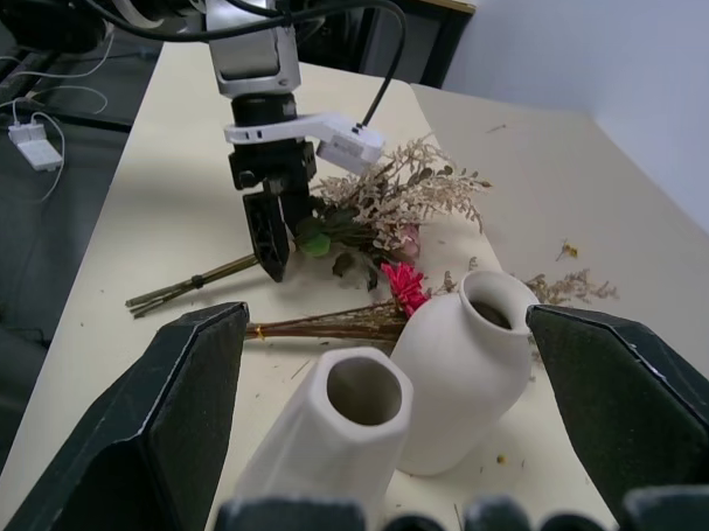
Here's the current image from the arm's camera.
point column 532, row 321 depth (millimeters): 101
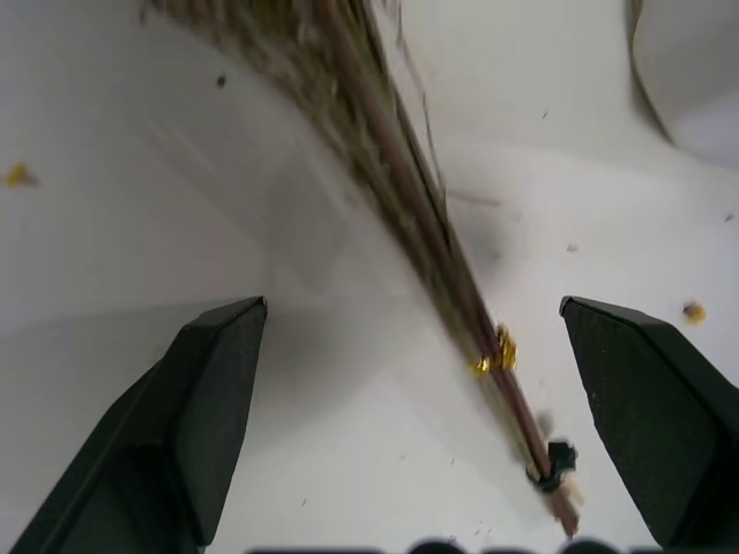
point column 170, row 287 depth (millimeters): 101
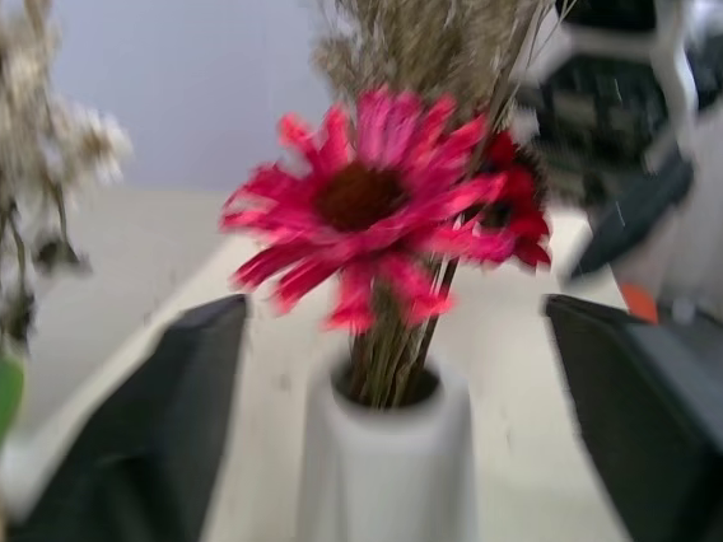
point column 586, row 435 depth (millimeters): 86
